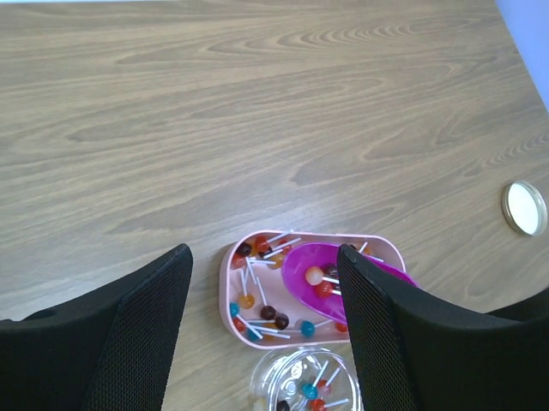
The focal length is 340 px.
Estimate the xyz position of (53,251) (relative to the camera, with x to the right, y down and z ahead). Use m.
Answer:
(-0.185, 0.035, 0.275)

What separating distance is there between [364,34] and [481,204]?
0.296 m

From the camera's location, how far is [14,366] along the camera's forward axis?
53 mm

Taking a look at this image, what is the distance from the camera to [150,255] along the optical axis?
0.992 ft

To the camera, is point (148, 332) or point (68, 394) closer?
point (68, 394)

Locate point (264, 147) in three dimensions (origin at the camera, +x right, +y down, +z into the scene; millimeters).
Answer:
(-13, -68, 371)

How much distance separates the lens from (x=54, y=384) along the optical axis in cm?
6.1

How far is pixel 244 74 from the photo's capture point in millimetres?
384

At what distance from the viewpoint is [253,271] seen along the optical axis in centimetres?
32.7

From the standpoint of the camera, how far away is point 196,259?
316mm

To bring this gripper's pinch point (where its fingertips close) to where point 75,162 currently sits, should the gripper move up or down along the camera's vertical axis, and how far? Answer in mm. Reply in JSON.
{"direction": "up", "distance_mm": 61}

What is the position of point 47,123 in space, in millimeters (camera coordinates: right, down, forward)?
(-204, -77, 296)

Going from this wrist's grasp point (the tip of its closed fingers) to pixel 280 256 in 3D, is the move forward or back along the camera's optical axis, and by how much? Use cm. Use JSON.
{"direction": "forward", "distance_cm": 18.5}

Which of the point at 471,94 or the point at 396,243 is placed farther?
the point at 471,94

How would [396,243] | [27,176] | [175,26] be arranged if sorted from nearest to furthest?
[27,176], [175,26], [396,243]

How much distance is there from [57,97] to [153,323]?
29.2 cm

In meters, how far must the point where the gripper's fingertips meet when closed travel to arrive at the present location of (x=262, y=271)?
0.188

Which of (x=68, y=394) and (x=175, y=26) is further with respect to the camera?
(x=175, y=26)

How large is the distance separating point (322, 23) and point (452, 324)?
0.474m

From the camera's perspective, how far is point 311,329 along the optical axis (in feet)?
1.086

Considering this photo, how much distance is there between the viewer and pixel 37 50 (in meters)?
0.307

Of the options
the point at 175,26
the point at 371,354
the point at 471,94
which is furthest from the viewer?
the point at 471,94

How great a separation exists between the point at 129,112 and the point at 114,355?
0.972ft

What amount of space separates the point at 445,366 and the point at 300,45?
17.26 inches

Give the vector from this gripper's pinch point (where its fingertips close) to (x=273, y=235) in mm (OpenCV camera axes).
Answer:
(3, 6, 173)

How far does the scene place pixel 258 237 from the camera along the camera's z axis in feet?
1.049

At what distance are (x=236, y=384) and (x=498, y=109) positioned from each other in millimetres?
578
